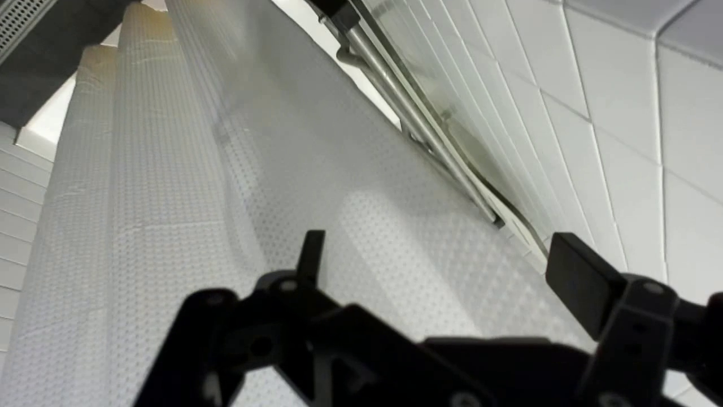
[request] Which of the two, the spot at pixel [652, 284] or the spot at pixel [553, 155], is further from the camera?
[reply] the spot at pixel [553, 155]
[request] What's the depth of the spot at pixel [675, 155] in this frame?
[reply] 0.320 metres
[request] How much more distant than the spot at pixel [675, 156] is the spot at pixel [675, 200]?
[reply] 0.056 metres
